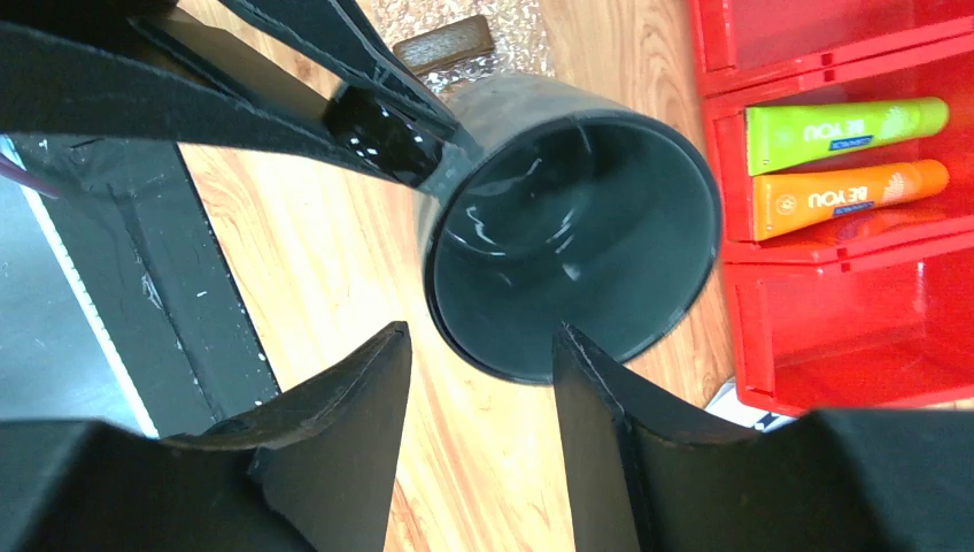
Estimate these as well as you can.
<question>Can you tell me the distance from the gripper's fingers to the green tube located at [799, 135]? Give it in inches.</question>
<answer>roughly 12.3 inches</answer>
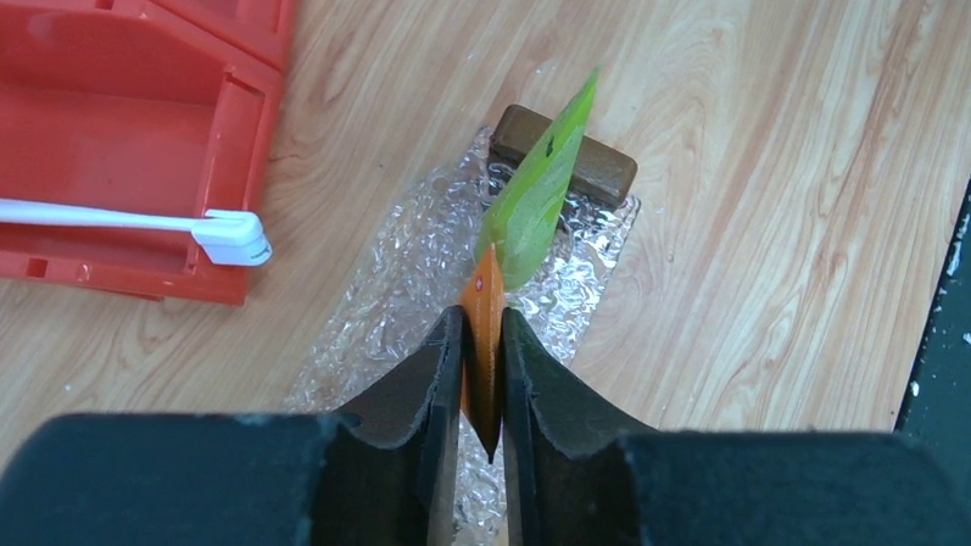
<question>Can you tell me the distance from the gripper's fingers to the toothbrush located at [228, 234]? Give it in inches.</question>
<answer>roughly 5.2 inches</answer>
